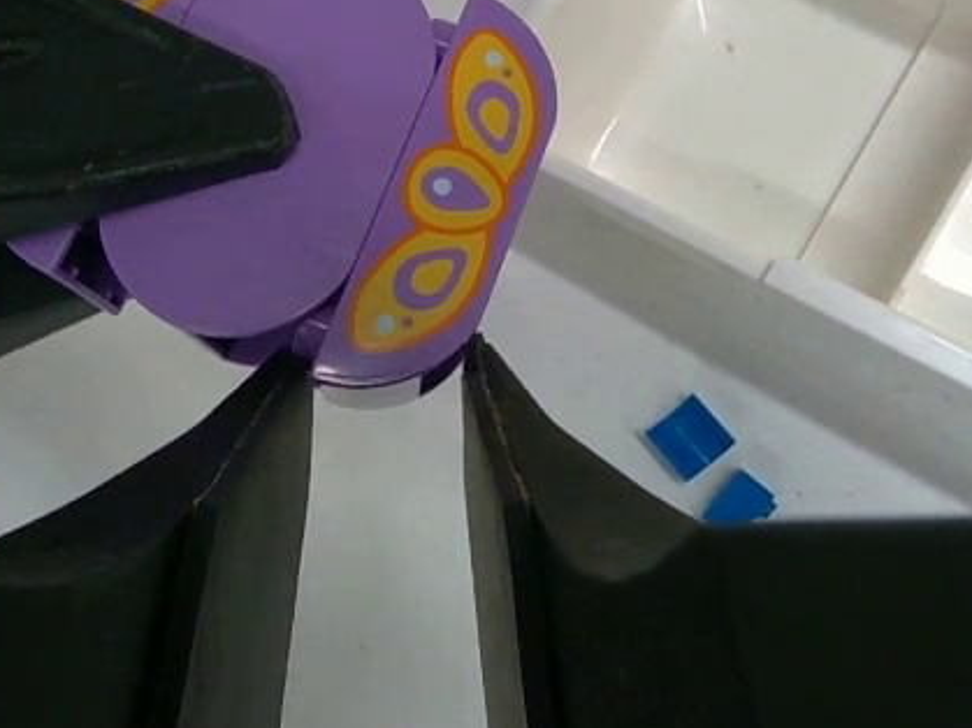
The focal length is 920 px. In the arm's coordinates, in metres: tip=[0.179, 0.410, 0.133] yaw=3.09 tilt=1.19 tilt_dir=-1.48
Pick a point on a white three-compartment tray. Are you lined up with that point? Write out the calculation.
White three-compartment tray: at (857, 45)
Spot straight below the gripper: (387, 366)
Offset right in the image: about 0.090 m
Offset up in the image: about 0.094 m
Image right, in the arm's axes = (cos(yaw), sin(yaw)) = (cos(3.09), sin(3.09)) = (-0.999, 0.052)
Image up, in the arm's axes = (-sin(yaw), cos(yaw)) = (-0.052, -0.999)
Move = offset right * image right + offset up * image up = 0.090 * (-0.999, 0.052) + 0.094 * (-0.052, -0.999) = (-0.095, -0.089) m
Goal = tip + move = (0.179, 0.410) + (-0.095, -0.089) = (0.084, 0.321) m
Distance to move = sqrt((-0.095)^2 + (-0.089)^2) = 0.130 m
Lined up (within 0.02 m)? 0.130 >= 0.02, so no
